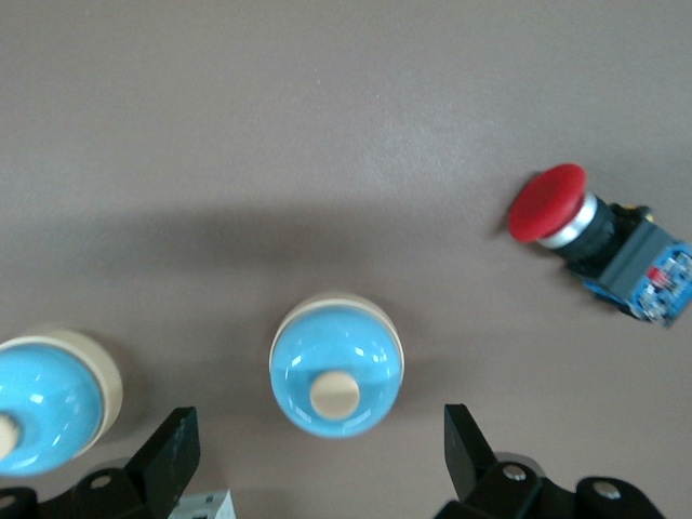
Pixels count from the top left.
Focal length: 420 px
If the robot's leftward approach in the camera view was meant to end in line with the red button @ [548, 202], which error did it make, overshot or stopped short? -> overshot
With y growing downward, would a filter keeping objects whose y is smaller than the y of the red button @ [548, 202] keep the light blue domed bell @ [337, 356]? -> no
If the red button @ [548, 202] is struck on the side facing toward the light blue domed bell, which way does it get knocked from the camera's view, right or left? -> right
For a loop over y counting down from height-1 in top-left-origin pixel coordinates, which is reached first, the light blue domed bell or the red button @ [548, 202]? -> the light blue domed bell
